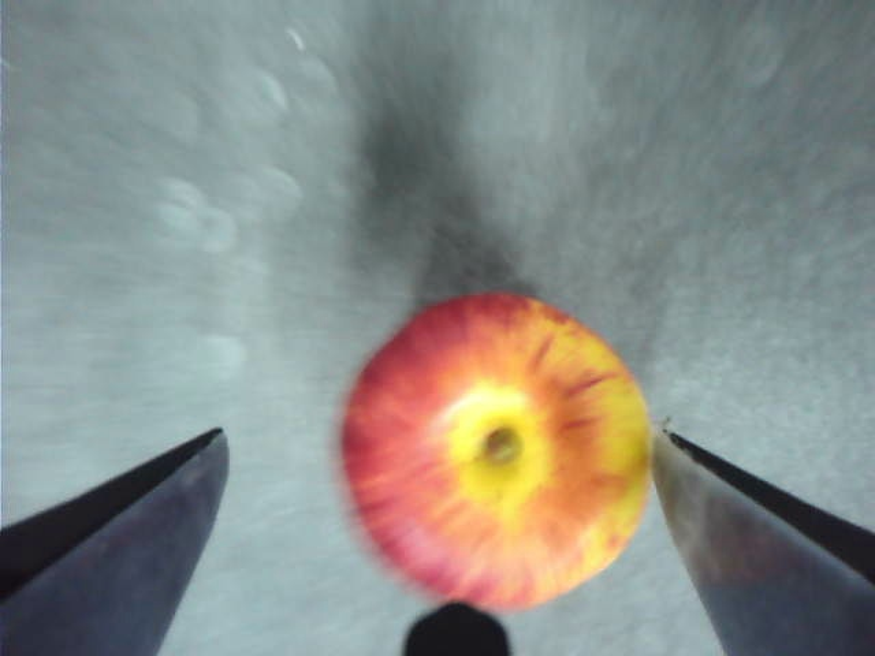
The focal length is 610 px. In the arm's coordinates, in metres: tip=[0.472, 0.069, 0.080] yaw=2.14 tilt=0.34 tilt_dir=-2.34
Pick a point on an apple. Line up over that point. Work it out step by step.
Apple: at (498, 448)
Going straight down, the gripper lands at: (447, 445)
Offset right in the picture ≈ 0.011 m
Offset up in the picture ≈ 0.000 m
Picture right, in the arm's axes = (cos(yaw), sin(yaw)) = (cos(2.14), sin(2.14)) = (-0.539, 0.842)
Picture up, in the arm's axes = (-sin(yaw), cos(yaw)) = (-0.842, -0.539)
Move = offset right * picture right + offset up * picture up = 0.011 * (-0.539, 0.842) + 0.000 * (-0.842, -0.539) = (-0.006, 0.009) m
New position = tip + move = (0.472, 0.069) + (-0.006, 0.009) = (0.466, 0.078) m
Length of the move = sqrt((-0.006)^2 + 0.009^2) = 0.011 m
Lined up to begin with (within 0.02 m)? 0.011 < 0.02, so yes
